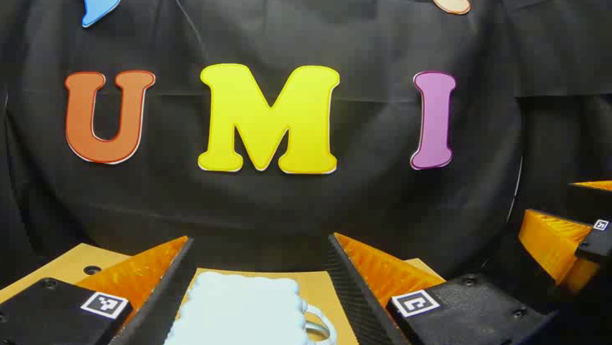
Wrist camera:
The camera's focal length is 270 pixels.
How far off is the spot at (353, 143) from whoever took this picture? -> About 0.641 metres
how far between the spot at (361, 108) and the spot at (323, 20) -> About 0.283 metres
Depth estimate for the spot at (361, 108), please. -> About 0.628 metres
how far is it the spot at (72, 274) to the spot at (353, 143) -> About 0.854 metres
I'm wondering how far the spot at (228, 132) is from the spot at (457, 45). -> About 0.742 metres
Along the viewing direction, how far away is the spot at (228, 132)? -> About 0.592 metres
What's the camera's distance to the spot at (72, 274)? -> About 0.448 metres
Guess how far the spot at (457, 45) is from the lens. -> About 0.631 metres
